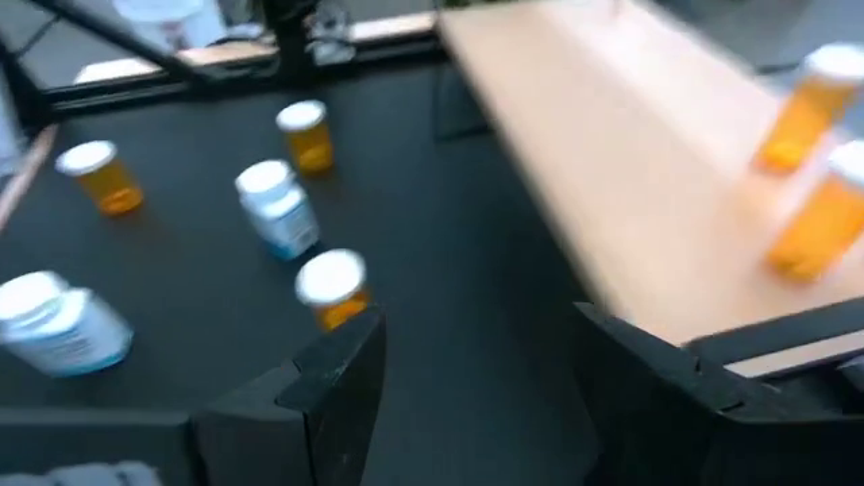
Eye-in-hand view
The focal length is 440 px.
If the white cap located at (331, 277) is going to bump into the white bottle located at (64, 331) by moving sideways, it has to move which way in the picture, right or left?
left
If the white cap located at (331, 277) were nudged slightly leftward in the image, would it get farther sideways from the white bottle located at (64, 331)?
no
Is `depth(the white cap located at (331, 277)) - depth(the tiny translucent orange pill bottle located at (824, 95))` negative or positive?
positive
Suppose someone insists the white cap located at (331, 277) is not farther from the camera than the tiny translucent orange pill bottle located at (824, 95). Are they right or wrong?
wrong
